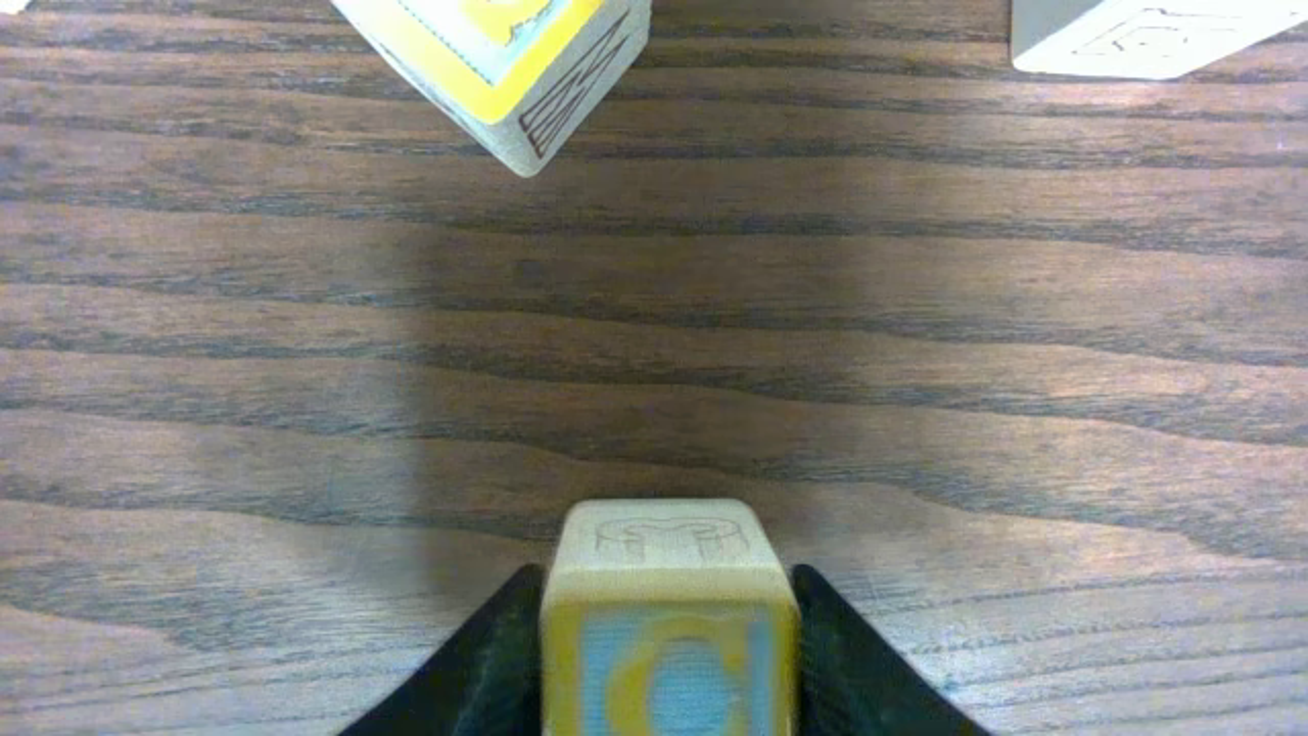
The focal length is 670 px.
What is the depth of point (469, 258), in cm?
10.4
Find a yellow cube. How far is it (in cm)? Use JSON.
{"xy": [669, 614], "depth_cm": 7.4}
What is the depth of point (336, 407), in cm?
10.4
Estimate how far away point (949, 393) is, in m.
0.111
